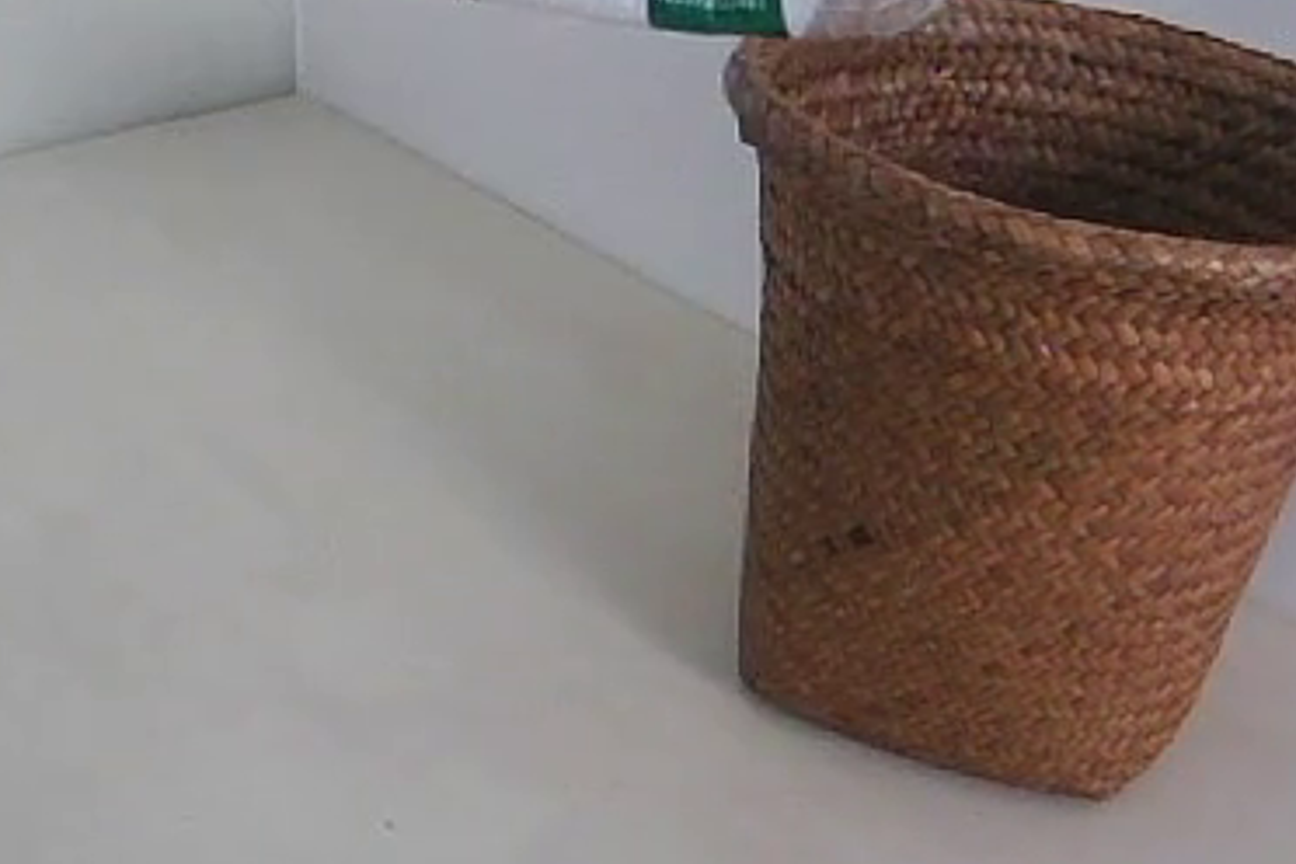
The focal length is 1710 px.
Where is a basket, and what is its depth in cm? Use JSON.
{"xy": [1039, 444], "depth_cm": 55.5}
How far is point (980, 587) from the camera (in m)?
0.597
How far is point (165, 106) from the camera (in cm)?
107.5
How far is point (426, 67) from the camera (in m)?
1.037
